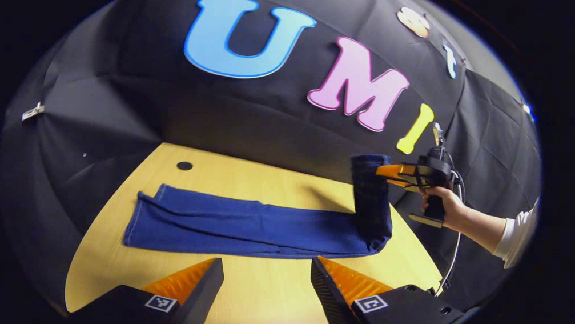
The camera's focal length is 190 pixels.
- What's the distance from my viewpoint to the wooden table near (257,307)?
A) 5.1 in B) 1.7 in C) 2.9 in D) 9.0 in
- D
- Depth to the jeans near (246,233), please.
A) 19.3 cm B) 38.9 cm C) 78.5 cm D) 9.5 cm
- B
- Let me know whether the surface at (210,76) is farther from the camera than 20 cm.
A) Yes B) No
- A
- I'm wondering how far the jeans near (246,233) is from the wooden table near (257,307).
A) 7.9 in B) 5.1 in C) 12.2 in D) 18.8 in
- A
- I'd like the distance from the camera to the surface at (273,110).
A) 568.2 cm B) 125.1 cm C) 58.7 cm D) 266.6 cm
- C
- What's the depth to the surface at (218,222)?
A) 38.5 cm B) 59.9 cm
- A
